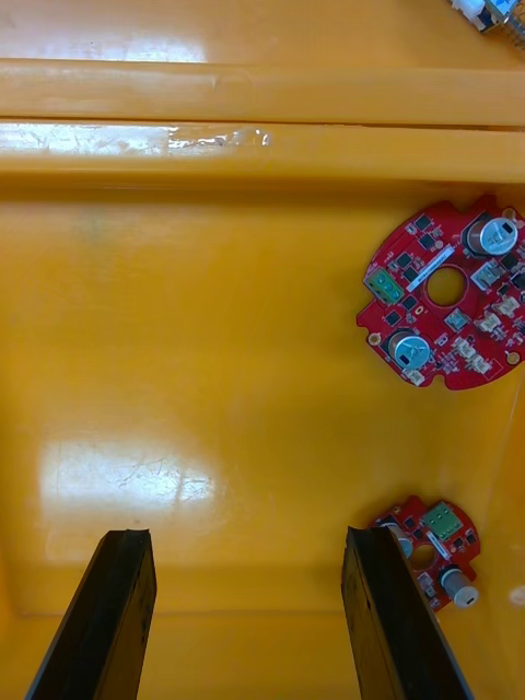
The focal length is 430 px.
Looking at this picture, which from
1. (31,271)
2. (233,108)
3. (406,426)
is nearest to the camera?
(233,108)

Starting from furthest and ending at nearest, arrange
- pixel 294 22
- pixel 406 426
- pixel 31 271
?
1. pixel 406 426
2. pixel 31 271
3. pixel 294 22

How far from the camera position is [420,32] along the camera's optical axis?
179 mm

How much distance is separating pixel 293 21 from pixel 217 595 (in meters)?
0.319

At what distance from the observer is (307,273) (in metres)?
0.211

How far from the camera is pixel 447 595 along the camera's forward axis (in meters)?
0.271

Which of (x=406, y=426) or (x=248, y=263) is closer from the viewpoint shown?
(x=248, y=263)

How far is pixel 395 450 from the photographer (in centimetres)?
24.5

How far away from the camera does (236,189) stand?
0.196 m

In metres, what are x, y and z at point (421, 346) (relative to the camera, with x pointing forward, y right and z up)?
(0.197, 0.078, -0.003)

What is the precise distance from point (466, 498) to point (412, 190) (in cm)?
18.4

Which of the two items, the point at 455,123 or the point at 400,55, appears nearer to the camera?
the point at 455,123

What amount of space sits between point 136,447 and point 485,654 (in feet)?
0.807

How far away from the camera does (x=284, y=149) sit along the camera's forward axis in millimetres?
133

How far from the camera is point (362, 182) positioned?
0.148 meters

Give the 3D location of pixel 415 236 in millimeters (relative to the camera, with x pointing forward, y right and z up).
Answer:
(203, 77, 49)

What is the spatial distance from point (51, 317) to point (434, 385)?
0.204 meters

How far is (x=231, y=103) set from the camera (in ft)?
0.420

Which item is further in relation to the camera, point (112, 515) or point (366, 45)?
point (112, 515)

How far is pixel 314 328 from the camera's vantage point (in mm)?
220

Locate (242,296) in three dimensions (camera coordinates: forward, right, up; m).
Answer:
(0.214, -0.005, 0.021)

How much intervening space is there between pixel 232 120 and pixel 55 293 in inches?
5.13

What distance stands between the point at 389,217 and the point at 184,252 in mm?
99
